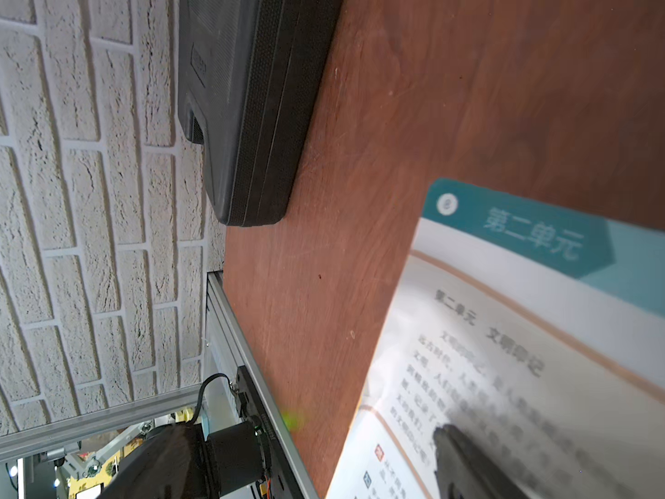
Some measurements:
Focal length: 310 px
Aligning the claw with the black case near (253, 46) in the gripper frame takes 1.6 in to the left and 4.7 in up.
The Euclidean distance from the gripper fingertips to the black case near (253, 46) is 8.4 in.
